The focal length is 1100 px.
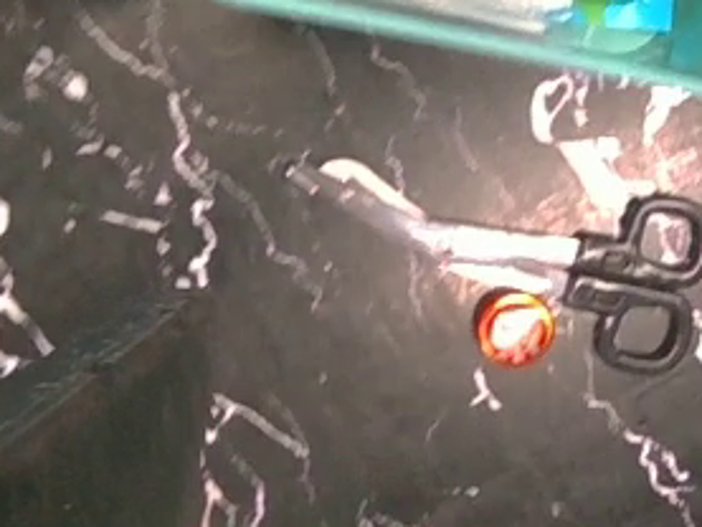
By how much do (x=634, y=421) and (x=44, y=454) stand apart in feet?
0.998

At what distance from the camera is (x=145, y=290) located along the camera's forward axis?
364 mm

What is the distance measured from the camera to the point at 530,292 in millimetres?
366

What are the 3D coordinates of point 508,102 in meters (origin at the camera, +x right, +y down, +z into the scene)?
(0.052, -0.053, 0.354)

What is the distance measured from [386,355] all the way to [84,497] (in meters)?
0.260

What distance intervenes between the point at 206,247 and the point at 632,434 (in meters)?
0.159

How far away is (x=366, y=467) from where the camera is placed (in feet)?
1.246

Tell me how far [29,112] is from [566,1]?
16.8 centimetres

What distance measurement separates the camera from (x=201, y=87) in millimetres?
351

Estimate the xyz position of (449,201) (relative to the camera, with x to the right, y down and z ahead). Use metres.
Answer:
(0.033, -0.020, 0.361)

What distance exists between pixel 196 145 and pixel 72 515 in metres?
0.251

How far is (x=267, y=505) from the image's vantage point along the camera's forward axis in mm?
382

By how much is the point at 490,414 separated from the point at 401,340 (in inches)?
1.60

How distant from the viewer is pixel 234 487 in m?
0.380

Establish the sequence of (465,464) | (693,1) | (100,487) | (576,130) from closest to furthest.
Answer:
(100,487), (693,1), (576,130), (465,464)

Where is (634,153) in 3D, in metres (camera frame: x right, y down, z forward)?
(0.096, -0.037, 0.359)

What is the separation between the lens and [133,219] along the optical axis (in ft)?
1.179

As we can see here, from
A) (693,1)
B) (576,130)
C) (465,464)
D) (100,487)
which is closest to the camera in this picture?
(100,487)

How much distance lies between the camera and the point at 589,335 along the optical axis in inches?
14.66

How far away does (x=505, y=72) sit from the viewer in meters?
0.351

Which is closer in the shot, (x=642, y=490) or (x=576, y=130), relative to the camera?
(x=576, y=130)
